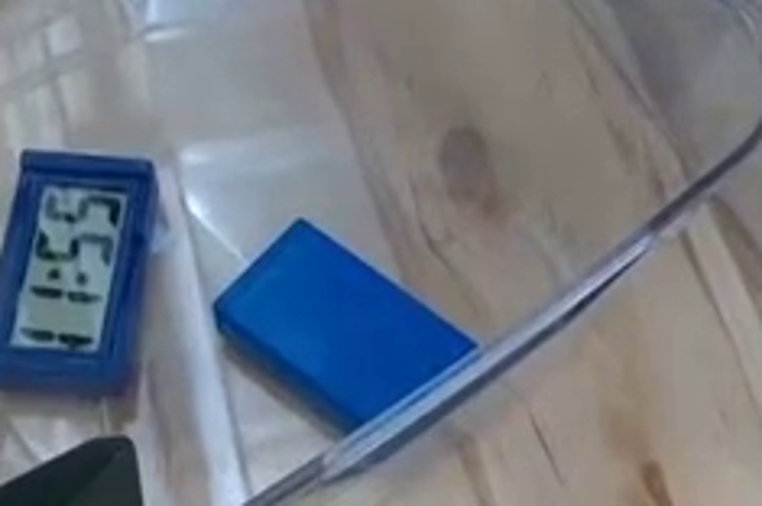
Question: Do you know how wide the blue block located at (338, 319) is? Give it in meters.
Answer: 0.04m.

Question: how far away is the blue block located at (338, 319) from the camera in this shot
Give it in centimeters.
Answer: 26cm.

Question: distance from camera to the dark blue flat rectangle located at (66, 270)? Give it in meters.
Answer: 0.26m.

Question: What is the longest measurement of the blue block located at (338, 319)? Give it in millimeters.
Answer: 52mm.

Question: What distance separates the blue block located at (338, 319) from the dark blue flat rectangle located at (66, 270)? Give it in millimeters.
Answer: 69mm.

